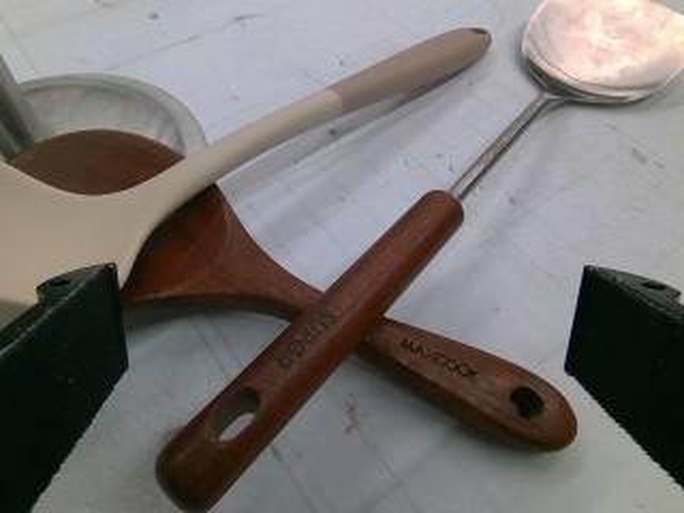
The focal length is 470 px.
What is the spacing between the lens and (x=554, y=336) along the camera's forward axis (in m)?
0.176

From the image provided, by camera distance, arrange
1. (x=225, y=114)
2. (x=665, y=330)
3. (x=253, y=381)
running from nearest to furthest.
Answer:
1. (x=665, y=330)
2. (x=253, y=381)
3. (x=225, y=114)

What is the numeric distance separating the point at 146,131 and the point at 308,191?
0.284ft

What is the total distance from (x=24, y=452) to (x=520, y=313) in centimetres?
16.3

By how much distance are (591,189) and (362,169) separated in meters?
0.103

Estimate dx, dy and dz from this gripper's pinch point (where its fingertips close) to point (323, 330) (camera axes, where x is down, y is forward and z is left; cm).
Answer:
(1.4, 1.9, 0.4)

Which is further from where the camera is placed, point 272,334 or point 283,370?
point 272,334

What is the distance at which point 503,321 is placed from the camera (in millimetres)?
177

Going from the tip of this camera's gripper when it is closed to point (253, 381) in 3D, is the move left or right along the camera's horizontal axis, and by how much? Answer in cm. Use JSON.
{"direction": "left", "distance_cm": 2.3}

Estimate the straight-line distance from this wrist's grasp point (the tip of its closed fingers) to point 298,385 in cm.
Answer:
3.1

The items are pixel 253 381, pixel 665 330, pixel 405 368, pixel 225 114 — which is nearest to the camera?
pixel 665 330

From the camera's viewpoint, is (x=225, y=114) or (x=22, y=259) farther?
(x=225, y=114)

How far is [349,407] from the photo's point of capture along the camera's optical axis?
154mm

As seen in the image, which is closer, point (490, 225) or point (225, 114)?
point (490, 225)

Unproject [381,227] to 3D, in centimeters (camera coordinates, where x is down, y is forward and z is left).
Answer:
(-1.2, 19.7, -1.6)

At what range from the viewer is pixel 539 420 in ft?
0.474

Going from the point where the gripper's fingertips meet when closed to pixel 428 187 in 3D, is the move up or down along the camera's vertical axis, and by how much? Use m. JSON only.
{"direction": "up", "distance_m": 0.039}

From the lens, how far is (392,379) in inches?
6.34

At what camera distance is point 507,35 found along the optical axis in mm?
290

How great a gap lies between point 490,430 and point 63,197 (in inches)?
6.26

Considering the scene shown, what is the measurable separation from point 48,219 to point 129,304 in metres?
0.040

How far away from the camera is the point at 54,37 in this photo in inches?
10.32

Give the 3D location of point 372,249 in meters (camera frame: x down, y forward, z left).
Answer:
(-0.003, 0.158, -0.010)

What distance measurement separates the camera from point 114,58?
0.832 feet

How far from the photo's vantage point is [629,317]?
0.083 m

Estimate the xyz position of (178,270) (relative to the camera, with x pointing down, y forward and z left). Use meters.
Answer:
(0.005, 0.153, 0.055)
